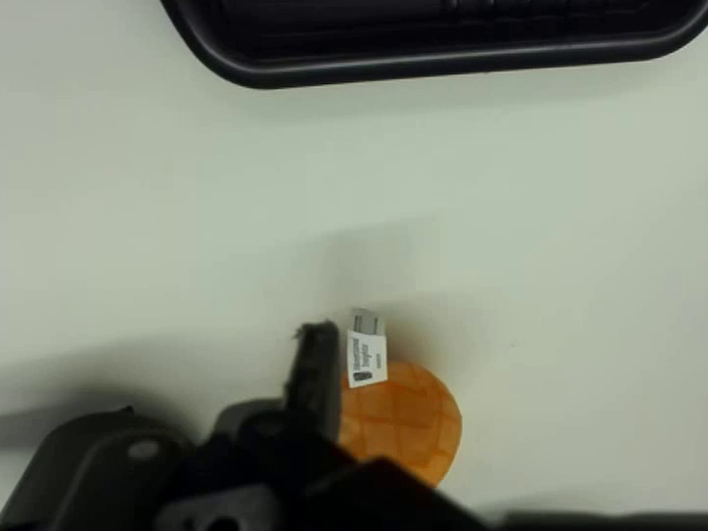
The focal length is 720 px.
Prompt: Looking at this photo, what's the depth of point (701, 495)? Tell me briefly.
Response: Estimated at 51.6 cm.

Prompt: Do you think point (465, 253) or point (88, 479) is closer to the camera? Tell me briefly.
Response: Point (88, 479) is closer.

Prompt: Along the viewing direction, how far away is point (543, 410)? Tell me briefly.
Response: It's roughly 46.1 cm from the lens.

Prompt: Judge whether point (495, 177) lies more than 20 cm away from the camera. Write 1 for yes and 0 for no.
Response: 1

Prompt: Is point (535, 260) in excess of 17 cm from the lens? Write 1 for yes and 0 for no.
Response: 1

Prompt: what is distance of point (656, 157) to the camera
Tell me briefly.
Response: That's 37.5 cm.

